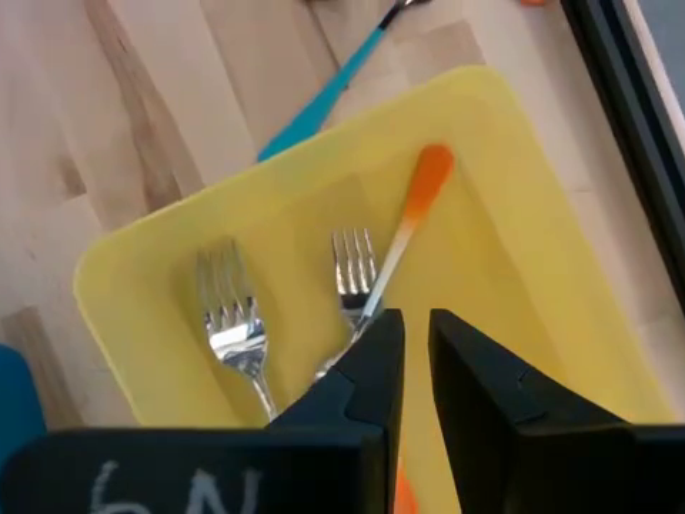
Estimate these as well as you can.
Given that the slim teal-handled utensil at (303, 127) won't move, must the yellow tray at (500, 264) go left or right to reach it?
Left.
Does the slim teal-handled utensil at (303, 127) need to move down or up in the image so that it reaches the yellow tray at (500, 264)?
Down.
